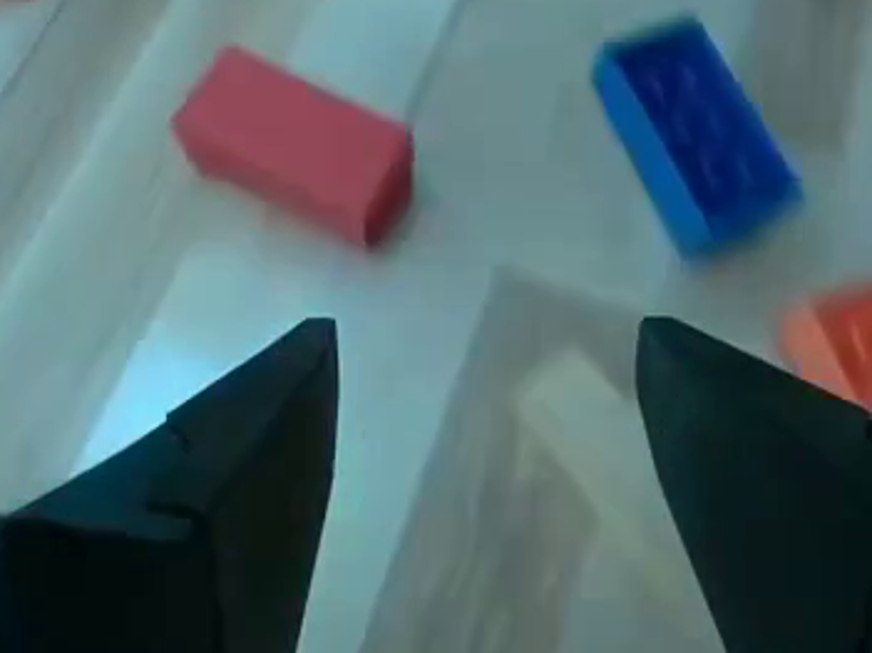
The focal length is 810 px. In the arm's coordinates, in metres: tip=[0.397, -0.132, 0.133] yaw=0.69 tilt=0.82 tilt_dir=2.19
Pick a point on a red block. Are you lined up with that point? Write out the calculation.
Red block: pixel (291, 140)
Going straight down, the gripper lands at: (418, 493)
Error right in the image ≈ -0.037 m
Error up in the image ≈ 0.086 m
Image right, in the arm's axes = (cos(yaw), sin(yaw)) = (cos(0.69), sin(0.69)) = (0.771, 0.637)
Image up, in the arm's axes = (-sin(yaw), cos(yaw)) = (-0.637, 0.771)
Move = error right · image right + error up · image up = -0.037 · (0.771, 0.637) + 0.086 · (-0.637, 0.771) = (-0.083, 0.043) m
New position = tip + move = (0.397, -0.132) + (-0.083, 0.043) = (0.314, -0.089) m
Distance to move = √((-0.083)² + 0.043²) = 0.093 m
Lined up (within 0.02 m)? 0.093 ≥ 0.02, so no
